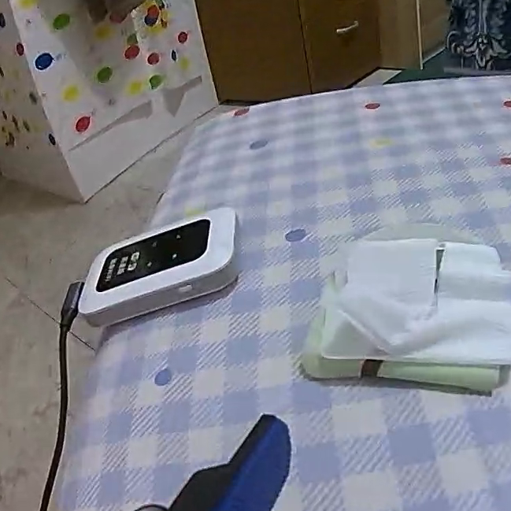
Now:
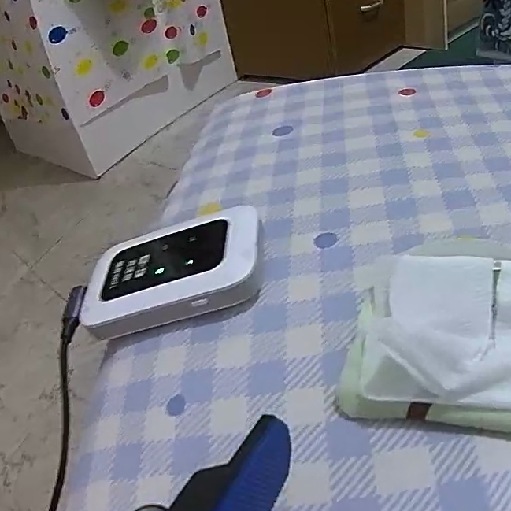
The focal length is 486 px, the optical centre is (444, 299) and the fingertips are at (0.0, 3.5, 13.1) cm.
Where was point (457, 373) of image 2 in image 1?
[402, 332]
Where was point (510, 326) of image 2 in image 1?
[452, 294]
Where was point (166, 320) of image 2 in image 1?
[155, 307]
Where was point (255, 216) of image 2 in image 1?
[233, 214]
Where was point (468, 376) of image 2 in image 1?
[411, 335]
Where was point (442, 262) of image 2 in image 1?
[393, 244]
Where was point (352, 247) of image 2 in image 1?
[319, 240]
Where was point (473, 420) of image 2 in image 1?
[418, 374]
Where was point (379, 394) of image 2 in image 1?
[336, 354]
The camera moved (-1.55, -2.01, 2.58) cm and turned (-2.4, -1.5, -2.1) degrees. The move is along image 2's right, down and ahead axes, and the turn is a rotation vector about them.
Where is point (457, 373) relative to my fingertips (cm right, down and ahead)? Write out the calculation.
In image 1: (402, 332)
Lens distortion: small
Corrected for the turn = (402, 332) rotated by (2.4, 1.5, 2.1) degrees = (414, 310)
Parallax in y = 310 − 373 = -63 px
Pixels from centre = 310 − 299 = 11 px
Depth = (focal length × move down − pixels from centre × move ahead) / parallax = (486 × (-2.01) − 11 × 2.58) / (-63) = (-976.86 − 28.38) / (-63) = -1005.24 / (-63) = 16.0 cm
Right of the camera = (x − centre x) × depth / focal length = (457 − 444) × 16.0 / 486 = 0.4 cm
Down from the camera = (y − centre y) × depth / focal length = (373 − 299) × 16.0 / 486 = 2.4 cm
Offset = (right, down, depth) − fingertips = (0.4, 2.4, 16.0) − (0.0, 3.5, 13.1) = (0.4, -1.1, 2.9) cm
Would the fingertips close on that exact spot? no
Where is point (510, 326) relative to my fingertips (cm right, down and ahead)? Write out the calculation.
In image 1: (452, 294)
Lens distortion: small
Corrected for the turn = (452, 294) rotated by (2.4, 1.5, 2.1) degrees = (465, 274)
Parallax in y = 274 − 326 = -52 px
Pixels from centre = 274 − 299 = -25 px
Depth = (focal length × move down − pixels from centre × move ahead) / parallax = (486 × (-2.01) − (-25) × 2.58) / (-52) = (-976.86 − (-64.5)) / (-52) = -912.36 / (-52) = 17.5 cm
Right of the camera = (x − centre x) × depth / focal length = (510 − 444) × 17.5 / 486 = 2.4 cm
Down from the camera = (y − centre y) × depth / focal length = (326 − 299) × 17.5 / 486 = 1.0 cm
Offset = (right, down, depth) − fingertips = (2.4, 1.0, 17.5) − (0.0, 3.5, 13.1) = (2.4, -2.5, 4.4) cm
Would the fingertips close on that exact spot? no
